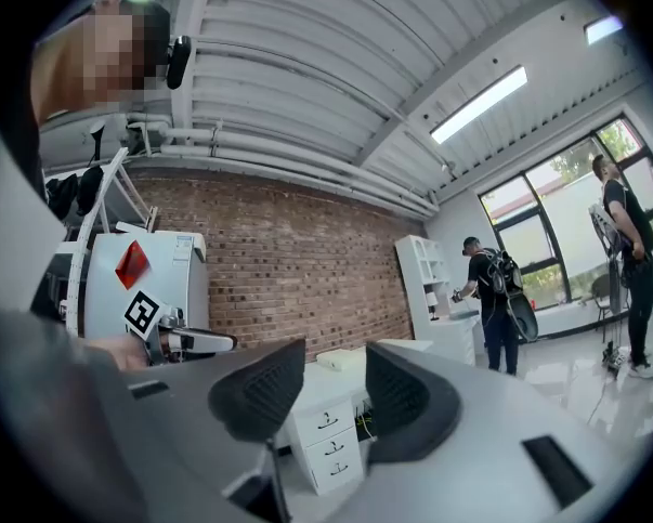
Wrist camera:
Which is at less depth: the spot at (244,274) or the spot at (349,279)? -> spot at (244,274)
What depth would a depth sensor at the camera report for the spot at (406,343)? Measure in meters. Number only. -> 1.29
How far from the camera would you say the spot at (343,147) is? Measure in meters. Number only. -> 1.69
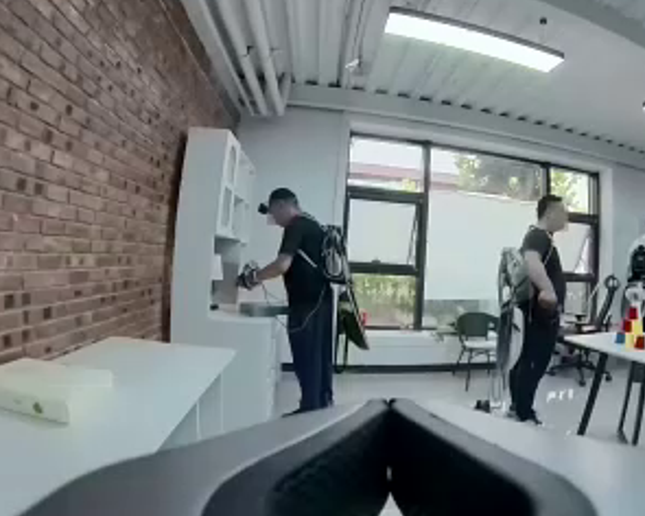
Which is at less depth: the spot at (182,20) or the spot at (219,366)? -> spot at (219,366)
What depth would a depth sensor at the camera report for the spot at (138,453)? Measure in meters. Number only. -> 0.63
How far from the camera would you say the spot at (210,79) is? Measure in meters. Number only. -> 2.29
